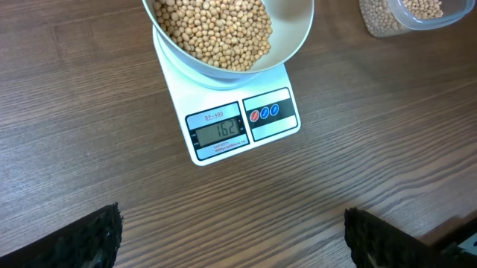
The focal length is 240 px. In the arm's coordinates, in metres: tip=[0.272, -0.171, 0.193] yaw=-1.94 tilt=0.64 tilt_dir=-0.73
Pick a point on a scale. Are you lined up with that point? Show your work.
Scale: pixel (237, 112)
Going straight down, the gripper lands at: (194, 184)
Offset right in the image ≈ 0.047 m
Offset up in the image ≈ 0.087 m
Image right, in the arm's axes = (cos(yaw), sin(yaw)) = (cos(-1.94), sin(-1.94)) = (-0.361, -0.933)
Image up, in the arm's axes = (-sin(yaw), cos(yaw)) = (0.933, -0.361)
Move = offset right × image right + offset up × image up = 0.047 × (-0.361, -0.933) + 0.087 × (0.933, -0.361) = (0.064, -0.075) m
Target = tip + move = (0.272, -0.171) + (0.064, -0.075) = (0.336, -0.246) m
Distance to move = √(0.064² + (-0.075)²) = 0.099 m
Lined up (within 0.02 m)? 0.099 ≥ 0.02, so no
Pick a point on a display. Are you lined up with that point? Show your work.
Display: pixel (222, 130)
Going straight down, the gripper lands at: (194, 184)
Offset right in the image ≈ 0.030 m
Offset up in the image ≈ 0.065 m
Image right, in the arm's axes = (cos(yaw), sin(yaw)) = (cos(-1.94), sin(-1.94)) = (-0.361, -0.933)
Image up, in the arm's axes = (-sin(yaw), cos(yaw)) = (0.933, -0.361)
Move = offset right × image right + offset up × image up = 0.030 × (-0.361, -0.933) + 0.065 × (0.933, -0.361) = (0.050, -0.051) m
Target = tip + move = (0.272, -0.171) + (0.050, -0.051) = (0.322, -0.222) m
Distance to move = √(0.050² + (-0.051)²) = 0.071 m
Lined up (within 0.02 m)? 0.071 ≥ 0.02, so no
